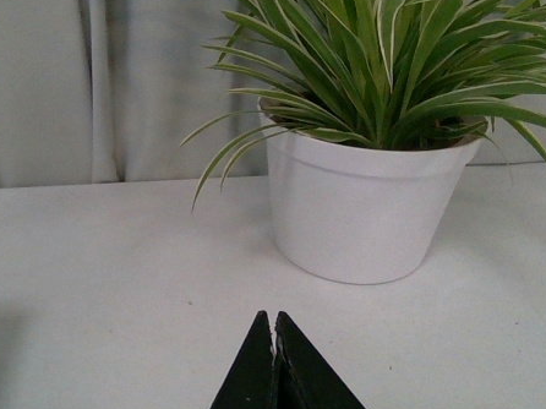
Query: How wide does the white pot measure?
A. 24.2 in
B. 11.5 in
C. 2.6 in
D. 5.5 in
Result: D.
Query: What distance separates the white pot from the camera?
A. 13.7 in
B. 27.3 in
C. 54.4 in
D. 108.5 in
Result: A.
